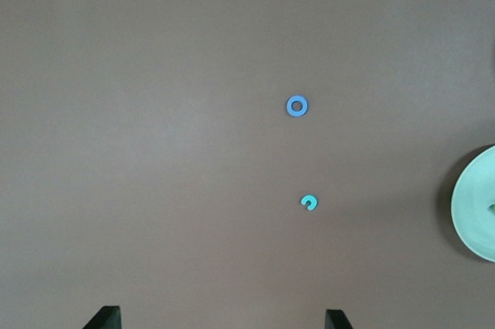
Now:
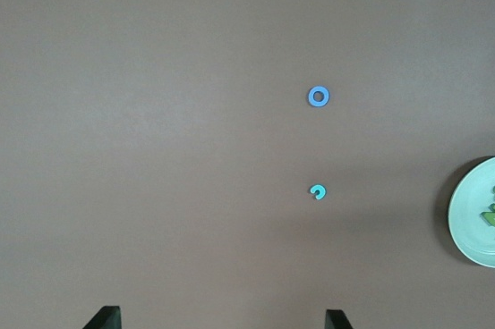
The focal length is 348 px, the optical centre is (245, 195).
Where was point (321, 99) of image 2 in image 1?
[300, 109]
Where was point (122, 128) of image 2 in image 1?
[110, 160]
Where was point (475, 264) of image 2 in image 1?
[488, 261]
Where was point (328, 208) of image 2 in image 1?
[322, 217]
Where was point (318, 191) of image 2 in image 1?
[309, 202]
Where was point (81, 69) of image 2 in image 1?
[67, 109]
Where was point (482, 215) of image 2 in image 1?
[490, 208]
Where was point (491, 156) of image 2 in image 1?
[493, 144]
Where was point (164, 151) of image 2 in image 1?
[152, 178]
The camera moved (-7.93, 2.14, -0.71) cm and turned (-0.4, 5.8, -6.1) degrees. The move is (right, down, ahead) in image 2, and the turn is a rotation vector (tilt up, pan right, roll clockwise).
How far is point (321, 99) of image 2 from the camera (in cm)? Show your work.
Same point in image 1: (300, 109)
Lens distortion: small
Without the rotation = (300, 109) rotated by (0.4, -5.8, 6.1) degrees = (273, 112)
Disparity in x = 273 - 321 = -48 px
Pixels from centre = 273 - 245 = 28 px
Depth = (focal length * move right - pixels from centre * move ahead) / disparity = (348 * (-7.93) - 28 * (-0.71)) / (-48) = (-2759.64 - (-19.88)) / (-48) = -2739.76 / (-48) = 57.1 cm
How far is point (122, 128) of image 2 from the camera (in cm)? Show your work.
Same point in image 1: (110, 160)
Lens distortion: small
Without the rotation = (110, 160) rotated by (0.4, -5.8, 6.1) degrees = (73, 139)
Disparity in x = 73 - 122 = -49 px
Pixels from centre = 73 - 245 = -172 px
Depth = (focal length * move right - pixels from centre * move ahead) / disparity = (348 * (-7.93) - (-172) * (-0.71)) / (-49) = (-2759.64 - 122.12) / (-49) = -2881.76 / (-49) = 58.8 cm
